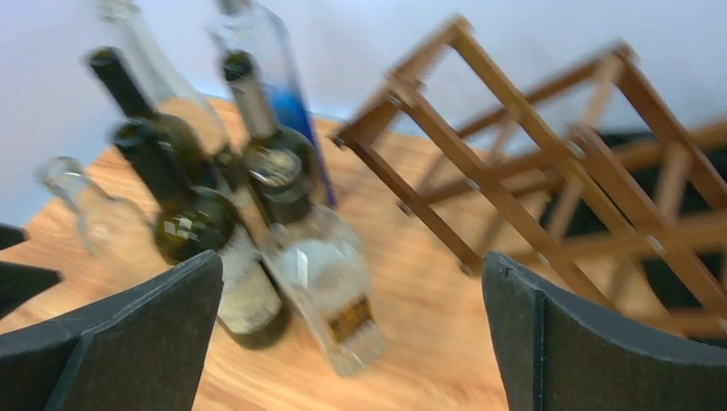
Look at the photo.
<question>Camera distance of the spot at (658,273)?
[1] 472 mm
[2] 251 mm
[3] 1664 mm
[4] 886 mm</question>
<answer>1</answer>
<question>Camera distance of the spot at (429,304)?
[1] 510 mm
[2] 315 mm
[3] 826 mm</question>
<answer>1</answer>
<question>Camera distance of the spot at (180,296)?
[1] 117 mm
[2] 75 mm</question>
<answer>1</answer>
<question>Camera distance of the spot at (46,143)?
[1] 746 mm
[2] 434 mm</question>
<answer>1</answer>
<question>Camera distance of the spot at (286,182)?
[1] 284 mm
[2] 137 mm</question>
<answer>1</answer>
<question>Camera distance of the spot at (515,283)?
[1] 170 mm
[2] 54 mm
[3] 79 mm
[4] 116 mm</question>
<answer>4</answer>
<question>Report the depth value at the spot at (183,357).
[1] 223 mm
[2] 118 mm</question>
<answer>2</answer>
